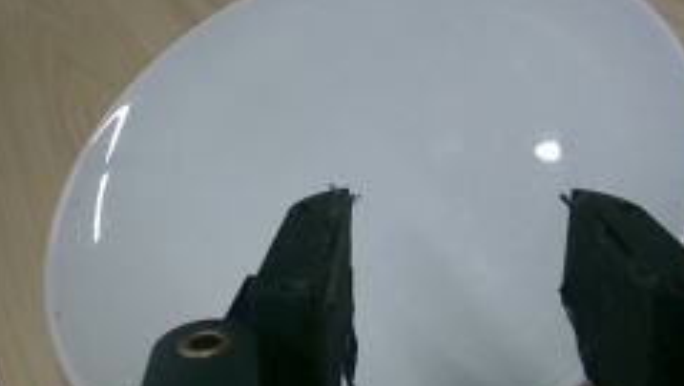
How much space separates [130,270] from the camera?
0.20m

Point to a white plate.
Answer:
(373, 124)

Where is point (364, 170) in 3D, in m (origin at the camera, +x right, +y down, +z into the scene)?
(0.008, -0.007, 0.206)

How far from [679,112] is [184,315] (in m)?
0.15

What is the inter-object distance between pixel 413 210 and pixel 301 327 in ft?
0.39

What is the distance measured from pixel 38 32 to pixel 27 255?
6.43 inches

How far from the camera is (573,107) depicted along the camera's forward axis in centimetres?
18.6

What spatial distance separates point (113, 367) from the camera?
0.569 feet

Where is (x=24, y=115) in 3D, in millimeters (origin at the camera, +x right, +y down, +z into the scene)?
(-149, -37, 310)

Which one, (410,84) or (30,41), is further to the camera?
(30,41)

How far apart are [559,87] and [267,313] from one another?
151 mm

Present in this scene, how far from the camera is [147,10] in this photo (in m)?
0.33

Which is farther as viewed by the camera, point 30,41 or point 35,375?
point 30,41

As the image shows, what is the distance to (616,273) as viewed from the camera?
0.08 meters

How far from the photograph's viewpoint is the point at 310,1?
254 millimetres

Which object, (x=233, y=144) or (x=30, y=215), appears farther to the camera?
(x=30, y=215)

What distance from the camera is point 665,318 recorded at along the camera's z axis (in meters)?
0.07

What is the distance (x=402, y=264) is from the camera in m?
0.18
